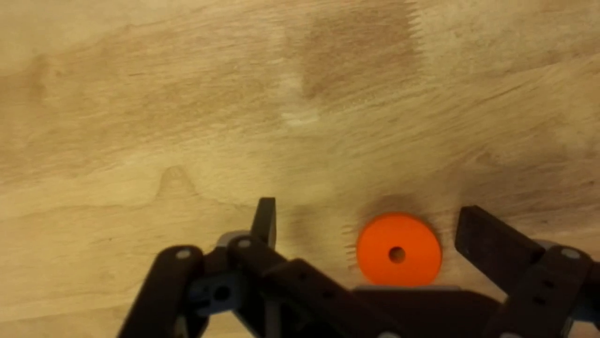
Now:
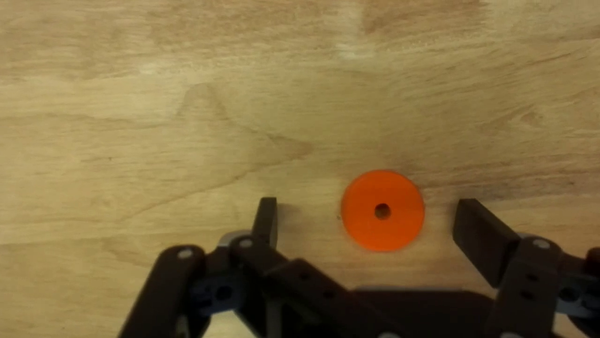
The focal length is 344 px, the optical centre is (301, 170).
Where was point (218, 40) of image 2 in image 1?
[181, 127]
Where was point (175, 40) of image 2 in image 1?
[148, 132]
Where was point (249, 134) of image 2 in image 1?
[217, 206]
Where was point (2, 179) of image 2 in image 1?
[36, 263]
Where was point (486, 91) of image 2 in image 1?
[434, 137]
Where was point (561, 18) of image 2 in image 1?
[504, 51]
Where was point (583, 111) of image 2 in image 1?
[546, 144]
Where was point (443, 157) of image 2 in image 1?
[399, 209]
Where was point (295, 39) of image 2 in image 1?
[245, 115]
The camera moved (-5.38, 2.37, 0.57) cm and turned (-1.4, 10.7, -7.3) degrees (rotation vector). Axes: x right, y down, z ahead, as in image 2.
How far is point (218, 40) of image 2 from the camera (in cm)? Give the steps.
In image 1: (181, 127)
Lens distortion: small
With the camera's turn undone = (181, 127) rotated by (1.4, -10.7, 7.3) degrees = (110, 94)
Parallax in x = 110 - 218 = -108 px
Pixels from centre = 110 - 301 = -191 px
Depth = (focal length × move right - pixels from centre × move ahead) / parallax = (344 × (-5.38) - (-191) × 0.57) / (-108) = (-1850.72 - (-108.87)) / (-108) = -1741.85 / (-108) = 16.1 cm
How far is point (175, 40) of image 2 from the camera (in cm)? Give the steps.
In image 1: (148, 132)
Lens distortion: small
With the camera's turn undone = (148, 132) rotated by (1.4, -10.7, 7.3) degrees = (70, 93)
Parallax in x = 70 - 175 = -105 px
Pixels from centre = 70 - 301 = -231 px
Depth = (focal length × move right - pixels from centre × move ahead) / parallax = (344 × (-5.38) - (-231) × 0.57) / (-105) = (-1850.72 - (-131.67)) / (-105) = -1719.05 / (-105) = 16.4 cm
